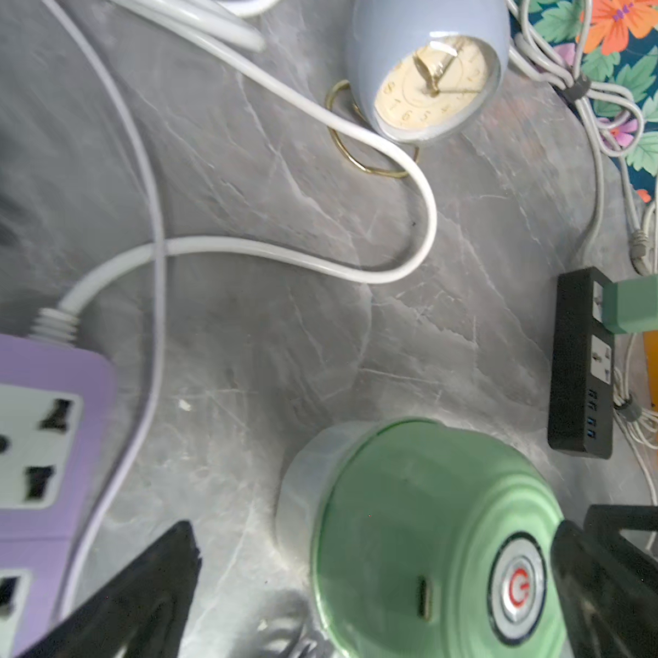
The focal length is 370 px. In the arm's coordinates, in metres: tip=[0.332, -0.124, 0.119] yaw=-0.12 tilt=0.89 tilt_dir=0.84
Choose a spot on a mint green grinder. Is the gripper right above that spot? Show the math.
Mint green grinder: at (430, 542)
Spot straight below the gripper: (256, 485)
Error right in the image ≈ 0.018 m
Error up in the image ≈ -0.004 m
Image right, in the arm's axes = (cos(yaw), sin(yaw)) = (cos(-0.12), sin(-0.12)) = (0.993, -0.120)
Image up, in the arm's axes = (-sin(yaw), cos(yaw)) = (0.120, 0.993)
Move = error right · image right + error up · image up = 0.018 · (0.993, -0.120) + (-0.004) · (0.120, 0.993) = (0.017, -0.006) m
New position = tip + move = (0.332, -0.124) + (0.017, -0.006) = (0.349, -0.130) m
Length of the move = √(0.017² + (-0.006)²) = 0.018 m
Lined up (within 0.02 m)? 0.018 < 0.02, so yes
